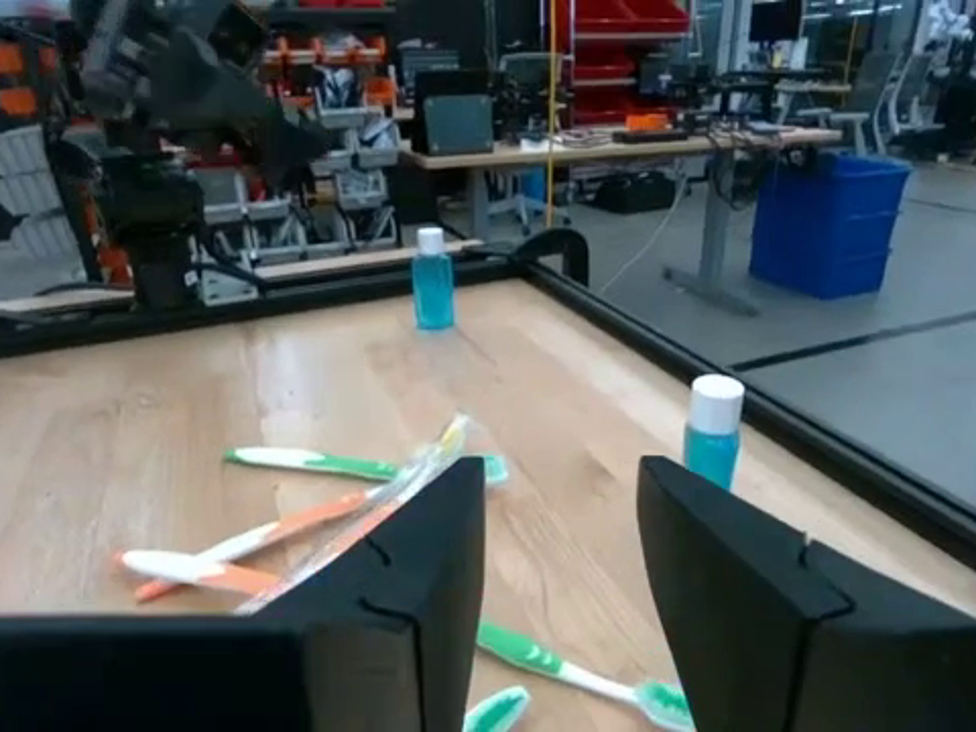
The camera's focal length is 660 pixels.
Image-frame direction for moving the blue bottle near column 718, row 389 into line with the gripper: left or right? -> Left.
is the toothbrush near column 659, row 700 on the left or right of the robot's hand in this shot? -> Right.
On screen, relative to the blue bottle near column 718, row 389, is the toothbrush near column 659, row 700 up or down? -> Down.
